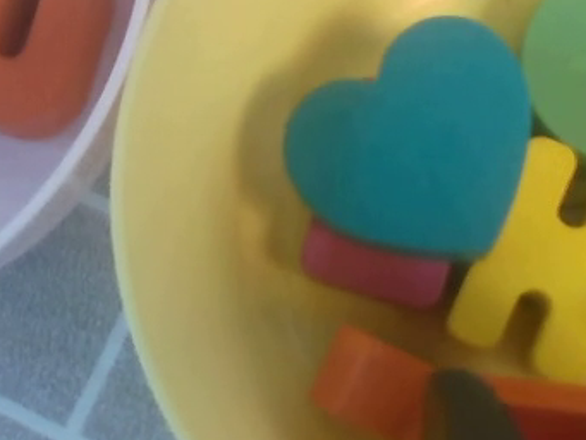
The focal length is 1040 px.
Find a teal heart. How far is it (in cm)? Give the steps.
Location: (408, 160)
Edge pixels: (380, 245), (437, 17)
Size in pixels = sqrt((437 - 380)**2 + (245 - 17)**2) = 235 px
Real size ~ 3.4 cm
Distance from the camera = focal length * real size / size in pixels = 1040 * 3.4 / 235 = 15.0 cm
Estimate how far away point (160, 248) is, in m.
0.143
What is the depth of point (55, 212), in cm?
15.7
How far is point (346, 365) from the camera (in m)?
0.148
